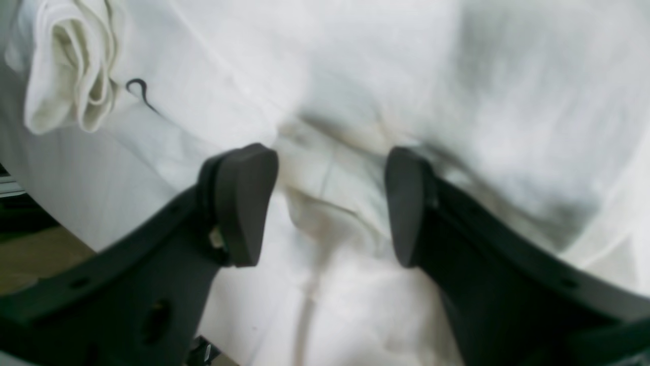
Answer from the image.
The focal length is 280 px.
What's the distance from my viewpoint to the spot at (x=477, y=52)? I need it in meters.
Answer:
Close to 0.101 meters.
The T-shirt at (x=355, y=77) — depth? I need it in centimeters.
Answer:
It's roughly 11.2 centimeters from the lens.
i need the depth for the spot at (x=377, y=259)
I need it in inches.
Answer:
Approximately 4.7 inches.
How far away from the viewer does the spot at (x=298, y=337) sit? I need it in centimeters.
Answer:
Somewhere near 16.1 centimeters.
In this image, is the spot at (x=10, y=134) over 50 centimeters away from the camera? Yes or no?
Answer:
no
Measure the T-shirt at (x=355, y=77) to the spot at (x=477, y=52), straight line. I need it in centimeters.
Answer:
My estimate is 4.5 centimeters.
